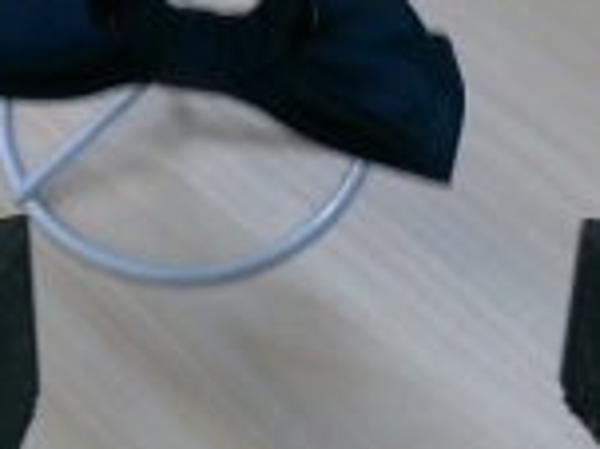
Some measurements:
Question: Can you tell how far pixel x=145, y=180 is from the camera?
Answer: About 29.6 centimeters.

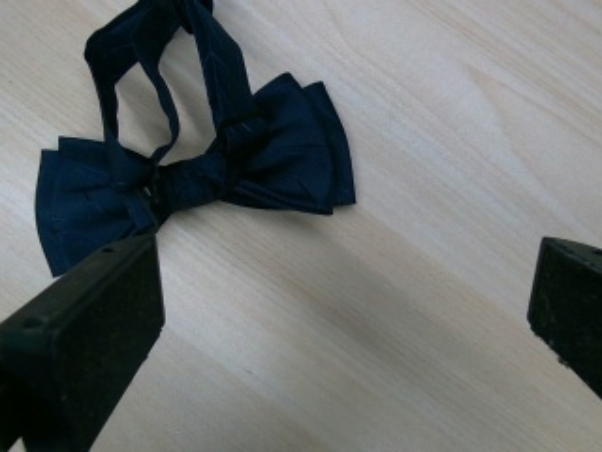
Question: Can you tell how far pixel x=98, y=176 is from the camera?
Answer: About 15.0 centimeters.

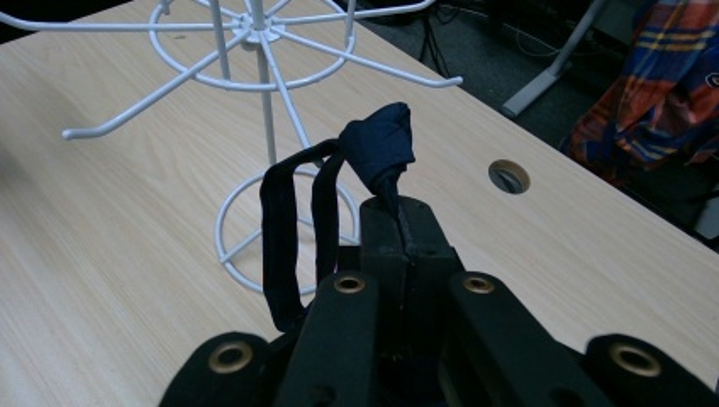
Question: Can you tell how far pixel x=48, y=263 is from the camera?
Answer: About 31.2 centimeters.

